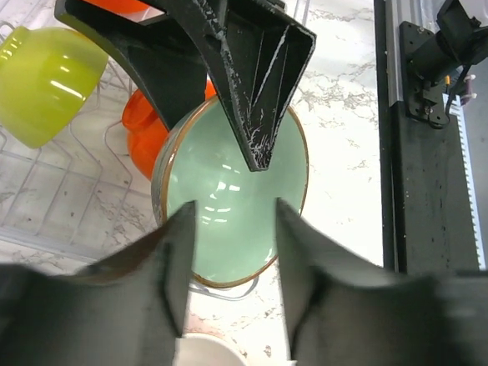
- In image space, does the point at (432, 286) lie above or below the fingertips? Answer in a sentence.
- The point at (432, 286) appears below the fingertips in the picture.
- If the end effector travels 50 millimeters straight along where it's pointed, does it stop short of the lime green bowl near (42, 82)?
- Yes
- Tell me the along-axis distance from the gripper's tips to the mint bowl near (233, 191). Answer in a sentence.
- To be level with the mint bowl near (233, 191), the gripper must still advance 47 millimeters.
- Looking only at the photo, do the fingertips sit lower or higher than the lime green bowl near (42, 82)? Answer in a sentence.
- The fingertips are lower in the photo.
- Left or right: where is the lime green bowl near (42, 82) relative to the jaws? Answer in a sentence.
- With respect to the fingers, the lime green bowl near (42, 82) is located on the left.
